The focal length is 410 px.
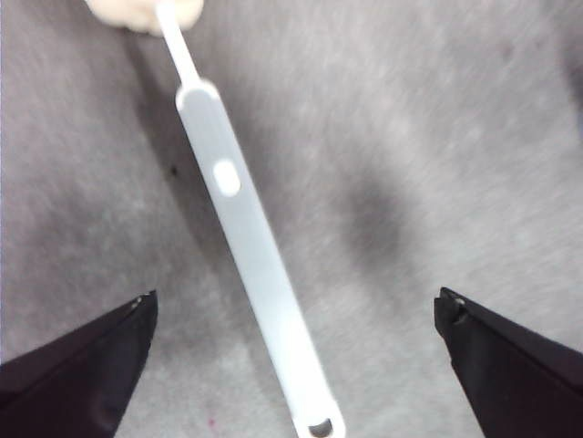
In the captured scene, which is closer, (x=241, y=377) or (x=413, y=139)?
(x=241, y=377)

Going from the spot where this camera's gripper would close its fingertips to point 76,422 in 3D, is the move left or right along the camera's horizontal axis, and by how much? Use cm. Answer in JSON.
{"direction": "left", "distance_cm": 4.9}

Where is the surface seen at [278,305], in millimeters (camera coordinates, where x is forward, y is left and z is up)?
(177, 9, -37)

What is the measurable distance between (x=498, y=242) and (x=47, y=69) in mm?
226

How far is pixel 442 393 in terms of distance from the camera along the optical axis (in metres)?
0.19

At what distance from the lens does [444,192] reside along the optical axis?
0.682 ft

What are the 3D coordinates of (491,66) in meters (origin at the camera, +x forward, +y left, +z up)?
(0.225, -0.104, 0.083)

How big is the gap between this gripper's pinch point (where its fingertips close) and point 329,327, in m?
0.06

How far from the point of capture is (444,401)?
0.19 m

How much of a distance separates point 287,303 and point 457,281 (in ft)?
0.28

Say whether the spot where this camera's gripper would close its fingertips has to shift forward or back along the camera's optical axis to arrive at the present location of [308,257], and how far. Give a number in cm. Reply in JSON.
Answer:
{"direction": "forward", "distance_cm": 5.8}

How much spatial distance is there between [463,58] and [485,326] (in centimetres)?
16.8

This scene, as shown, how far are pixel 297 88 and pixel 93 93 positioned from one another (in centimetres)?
9.3

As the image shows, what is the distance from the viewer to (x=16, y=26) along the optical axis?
0.18 m

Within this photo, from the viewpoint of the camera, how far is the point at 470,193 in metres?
0.21

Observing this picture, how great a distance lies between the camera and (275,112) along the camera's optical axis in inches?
7.83

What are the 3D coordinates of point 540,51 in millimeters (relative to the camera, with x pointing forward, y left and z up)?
(232, -135, 94)

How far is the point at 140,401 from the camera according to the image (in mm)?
169

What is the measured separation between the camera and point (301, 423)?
0.582 ft

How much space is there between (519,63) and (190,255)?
0.20m

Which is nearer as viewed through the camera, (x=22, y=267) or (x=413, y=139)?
(x=22, y=267)

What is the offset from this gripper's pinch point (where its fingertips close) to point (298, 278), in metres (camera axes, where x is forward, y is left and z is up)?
(0.056, 0.000, 0.000)

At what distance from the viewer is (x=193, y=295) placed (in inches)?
7.05

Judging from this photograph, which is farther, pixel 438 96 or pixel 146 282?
pixel 438 96

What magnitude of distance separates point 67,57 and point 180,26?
2.05 inches
